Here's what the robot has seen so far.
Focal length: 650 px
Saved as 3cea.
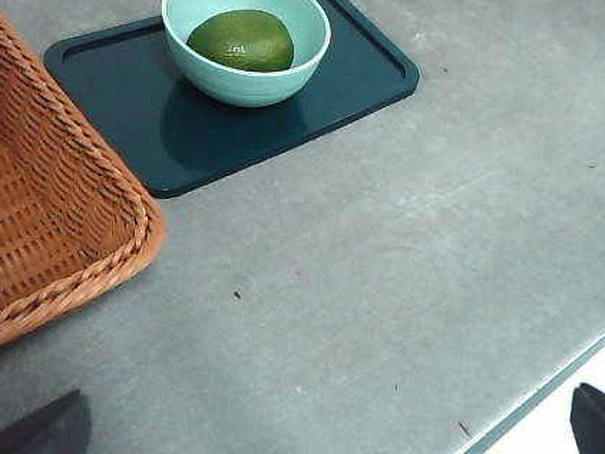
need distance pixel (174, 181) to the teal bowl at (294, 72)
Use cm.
11 cm.
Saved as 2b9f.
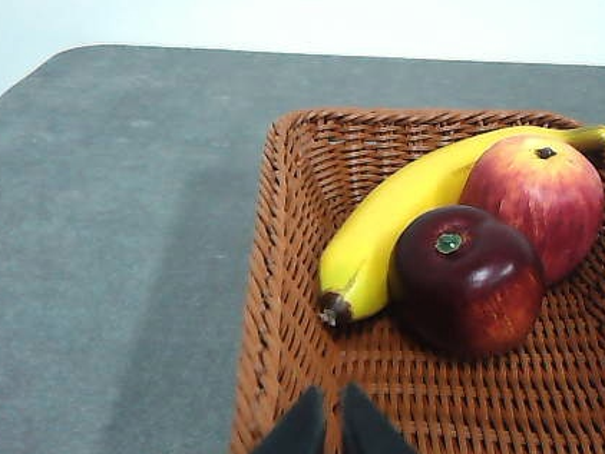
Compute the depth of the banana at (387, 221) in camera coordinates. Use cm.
31 cm.
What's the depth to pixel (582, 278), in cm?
33 cm.
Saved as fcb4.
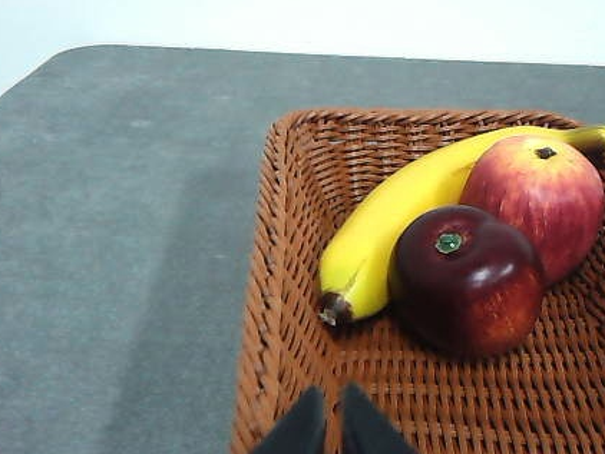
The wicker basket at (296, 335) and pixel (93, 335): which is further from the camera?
Pixel (93, 335).
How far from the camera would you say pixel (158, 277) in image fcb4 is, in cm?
35 cm.
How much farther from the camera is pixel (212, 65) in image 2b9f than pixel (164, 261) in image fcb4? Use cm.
31 cm.
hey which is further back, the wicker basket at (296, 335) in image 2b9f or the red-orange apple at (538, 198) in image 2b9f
The red-orange apple.
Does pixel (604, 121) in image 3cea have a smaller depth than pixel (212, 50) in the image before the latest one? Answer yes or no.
Yes.
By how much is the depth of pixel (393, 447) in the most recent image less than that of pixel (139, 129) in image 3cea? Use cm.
38 cm.
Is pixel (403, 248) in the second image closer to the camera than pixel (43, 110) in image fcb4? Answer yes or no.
Yes.
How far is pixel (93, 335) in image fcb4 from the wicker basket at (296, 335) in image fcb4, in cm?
12 cm.
